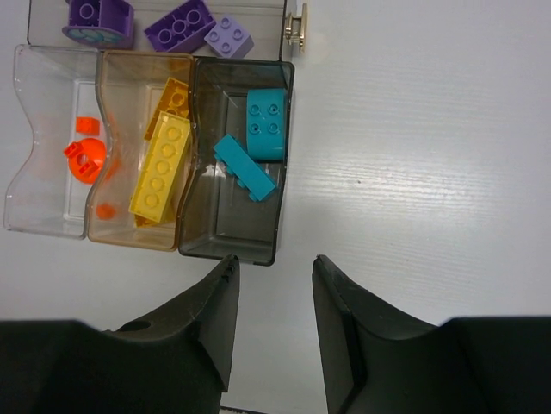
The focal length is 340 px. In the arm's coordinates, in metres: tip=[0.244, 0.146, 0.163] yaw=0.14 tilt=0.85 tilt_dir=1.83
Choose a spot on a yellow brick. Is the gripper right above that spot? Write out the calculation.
Yellow brick: at (150, 203)
Where the gripper would land: (301, 234)
Gap right in the image ~ -0.134 m
Gap up in the image ~ 0.031 m
Image right, in the arm's axes = (cos(yaw), sin(yaw)) = (cos(0.14), sin(0.14)) = (0.990, 0.140)
Image up, in the arm's axes = (-sin(yaw), cos(yaw)) = (-0.140, 0.990)
Move = gap right * image right + gap up * image up = -0.134 * (0.990, 0.140) + 0.031 * (-0.140, 0.990) = (-0.137, 0.012) m
Goal = tip + move = (0.244, 0.146) + (-0.137, 0.012) = (0.107, 0.158) m
Length of the move = sqrt((-0.137)**2 + 0.012**2) = 0.138 m
Lined up (within 0.02 m)? 0.138 >= 0.02, so no
